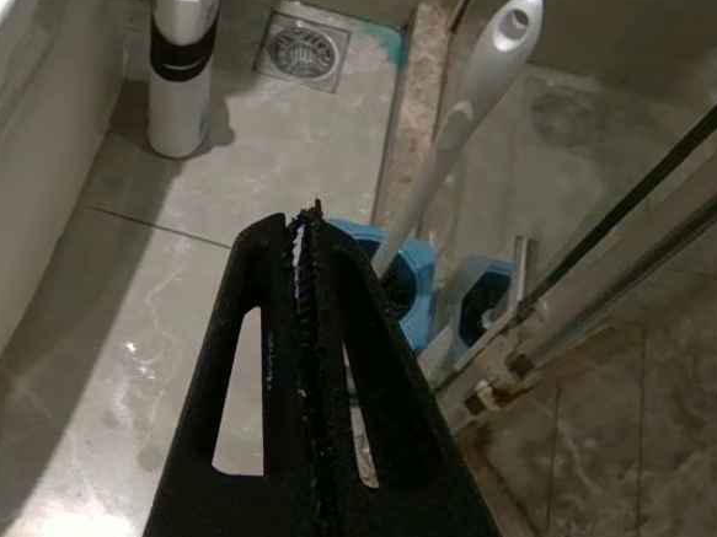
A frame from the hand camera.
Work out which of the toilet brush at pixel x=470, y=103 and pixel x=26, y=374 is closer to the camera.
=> the toilet brush at pixel x=470, y=103
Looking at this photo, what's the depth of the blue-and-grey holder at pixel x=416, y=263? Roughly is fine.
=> 63 cm
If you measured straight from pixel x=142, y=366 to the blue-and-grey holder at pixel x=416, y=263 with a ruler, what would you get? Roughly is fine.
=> 27 cm
